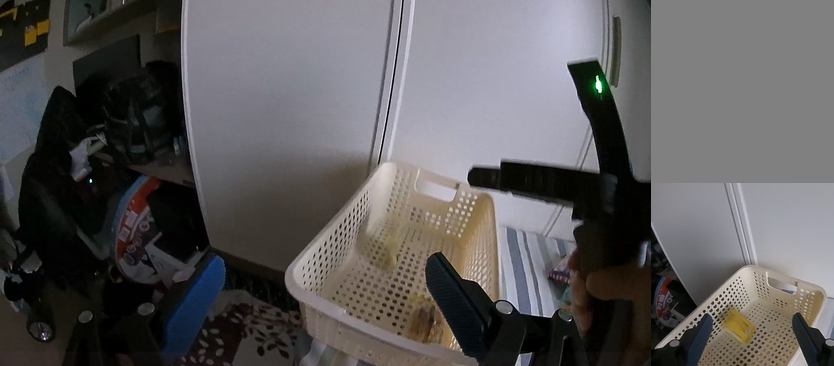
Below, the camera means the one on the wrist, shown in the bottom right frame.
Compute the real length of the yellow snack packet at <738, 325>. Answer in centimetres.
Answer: 8.0
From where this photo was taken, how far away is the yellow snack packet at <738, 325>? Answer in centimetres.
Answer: 29.8
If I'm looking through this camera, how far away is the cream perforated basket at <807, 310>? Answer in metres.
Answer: 0.263
